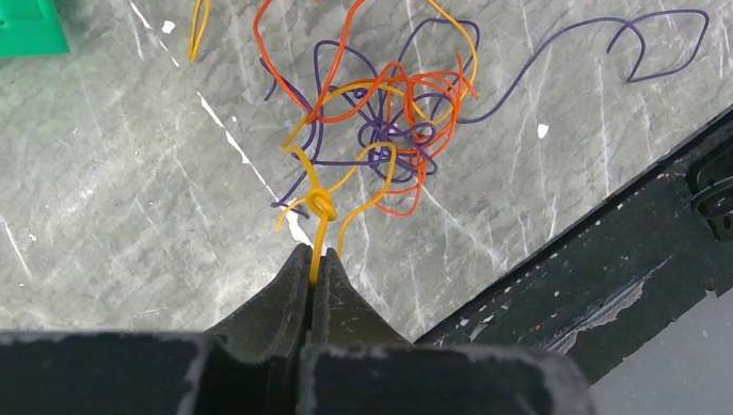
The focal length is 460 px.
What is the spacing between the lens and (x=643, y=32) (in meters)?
0.32

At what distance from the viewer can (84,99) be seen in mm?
243

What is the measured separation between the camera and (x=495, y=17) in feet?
0.96

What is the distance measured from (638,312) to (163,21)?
1.275 feet

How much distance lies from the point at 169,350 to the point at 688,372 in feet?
1.56

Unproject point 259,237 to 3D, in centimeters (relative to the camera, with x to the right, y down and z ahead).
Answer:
(-6.7, 1.9, 28.4)

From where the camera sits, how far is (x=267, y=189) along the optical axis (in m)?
0.28

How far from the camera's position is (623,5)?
314 mm

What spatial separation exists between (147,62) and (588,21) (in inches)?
10.89

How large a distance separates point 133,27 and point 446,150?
0.653 feet

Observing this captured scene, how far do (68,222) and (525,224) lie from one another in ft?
0.96

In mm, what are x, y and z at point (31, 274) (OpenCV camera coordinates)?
(-194, 39, 254)

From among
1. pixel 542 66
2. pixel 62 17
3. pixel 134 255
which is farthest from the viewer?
pixel 542 66

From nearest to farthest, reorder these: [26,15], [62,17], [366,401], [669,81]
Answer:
[366,401], [26,15], [62,17], [669,81]

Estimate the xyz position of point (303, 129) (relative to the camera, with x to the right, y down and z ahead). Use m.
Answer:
(-0.038, -0.047, 0.277)

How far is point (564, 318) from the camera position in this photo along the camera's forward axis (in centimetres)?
35.3

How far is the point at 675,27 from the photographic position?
0.33 m

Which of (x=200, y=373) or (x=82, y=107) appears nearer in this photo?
(x=200, y=373)

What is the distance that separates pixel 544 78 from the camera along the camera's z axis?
0.31 metres

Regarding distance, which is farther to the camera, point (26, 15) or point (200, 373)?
point (26, 15)

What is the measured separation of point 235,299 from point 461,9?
230 mm

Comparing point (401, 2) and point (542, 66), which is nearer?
point (401, 2)

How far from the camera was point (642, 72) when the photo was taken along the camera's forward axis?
1.078ft
